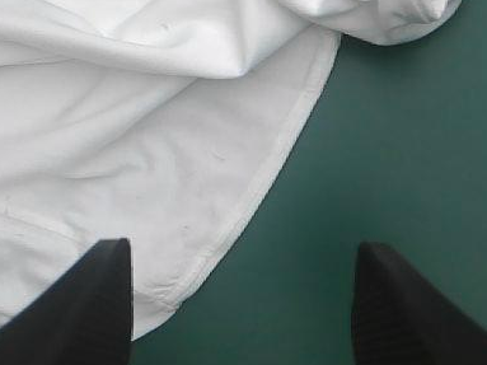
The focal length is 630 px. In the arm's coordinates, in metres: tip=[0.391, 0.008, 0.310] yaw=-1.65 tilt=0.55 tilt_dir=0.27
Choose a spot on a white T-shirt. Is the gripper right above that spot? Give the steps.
White T-shirt: pixel (120, 92)
Going straight down, the gripper lands at: (323, 243)
Offset right in the image ≈ -0.116 m
Offset up in the image ≈ 0.084 m
Image right, in the arm's axes = (cos(yaw), sin(yaw)) = (cos(-1.65), sin(-1.65)) = (-0.079, -0.997)
Image up, in the arm's axes = (-sin(yaw), cos(yaw)) = (0.997, -0.079)
Move = offset right × image right + offset up × image up = -0.116 × (-0.079, -0.997) + 0.084 × (0.997, -0.079) = (0.093, 0.109) m
Target = tip + move = (0.391, 0.008) + (0.093, 0.109) = (0.484, 0.117) m
Distance to move = √(0.093² + 0.109²) = 0.143 m
Lined up (within 0.02 m)? 0.143 ≥ 0.02, so no
